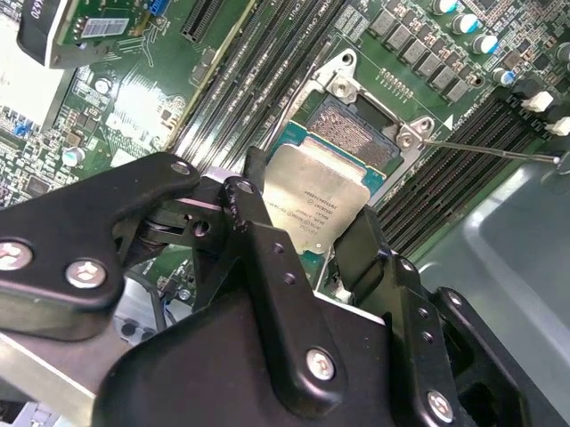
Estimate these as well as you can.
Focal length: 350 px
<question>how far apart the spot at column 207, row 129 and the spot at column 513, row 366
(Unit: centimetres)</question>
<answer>16.6 cm.</answer>
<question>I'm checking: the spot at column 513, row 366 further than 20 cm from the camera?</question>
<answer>No.</answer>
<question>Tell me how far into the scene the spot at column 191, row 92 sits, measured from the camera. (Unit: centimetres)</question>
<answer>18.4 cm.</answer>
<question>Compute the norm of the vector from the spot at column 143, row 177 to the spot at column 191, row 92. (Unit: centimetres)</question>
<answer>10.7 cm.</answer>
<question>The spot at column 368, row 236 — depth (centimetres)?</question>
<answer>13.5 cm.</answer>
